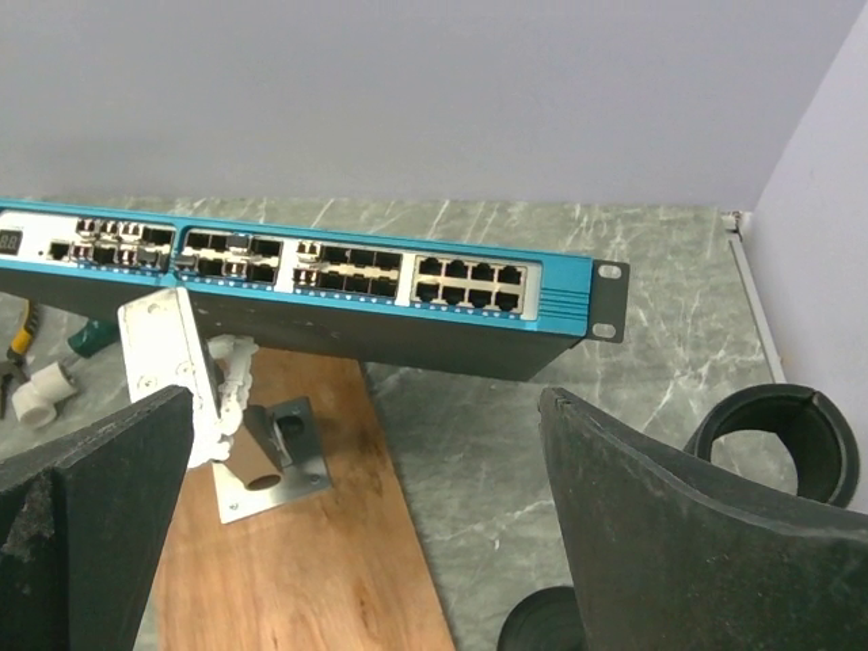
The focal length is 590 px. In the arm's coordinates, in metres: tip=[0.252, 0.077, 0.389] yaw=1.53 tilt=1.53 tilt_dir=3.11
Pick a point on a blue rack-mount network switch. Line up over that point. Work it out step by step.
Blue rack-mount network switch: at (423, 304)
Where the gripper would land: (429, 648)
Error right in the image ~ 0.014 m
Error up in the image ~ 0.124 m
Image right, in the arm's axes = (cos(yaw), sin(yaw)) = (cos(1.53), sin(1.53)) = (0.041, 0.999)
Image up, in the arm's axes = (-sin(yaw), cos(yaw)) = (-0.999, 0.041)
Move = error right * image right + error up * image up = 0.014 * (0.041, 0.999) + 0.124 * (-0.999, 0.041) = (-0.123, 0.019) m
New position = tip + move = (0.252, 0.077) + (-0.123, 0.019) = (0.129, 0.096) m
Length of the move = sqrt((-0.123)**2 + 0.019**2) = 0.124 m
Lined up before moving (within 0.02 m)? 0.124 >= 0.02, so no
